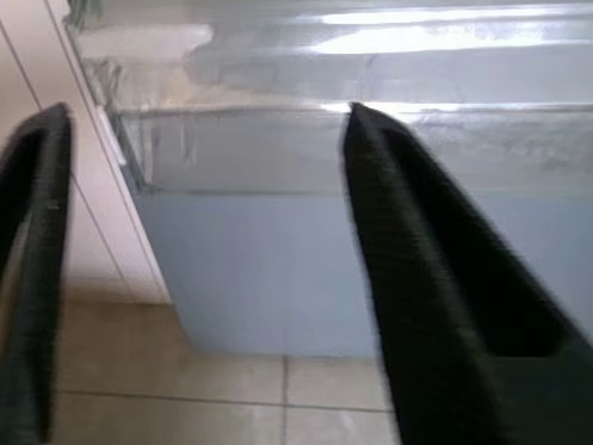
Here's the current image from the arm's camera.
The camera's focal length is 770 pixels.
**closer to camera: the point at (150,302) or the point at (340,267)?**
The point at (340,267) is closer to the camera.

**Give me the direct distance from the point at (121,261) to the point at (249,365). Use metres.**
Roughly 0.258 meters.

**Tell me how far into the scene the point at (249,365) sits, measured from the camera. Use metres.**
1.207 meters.

**the camera and the point at (106,372) more than 0.73 meters apart? Answer yes or no.**
Yes.

**Give me the depth of the point at (277,340). Use metres.**
I'd say 1.126 meters.

**What's the depth of the point at (121,261) in this frame in metres?**
I'd say 1.106 meters.

**Range to the point at (366,381) in metres?**
I'd say 1.195 meters.

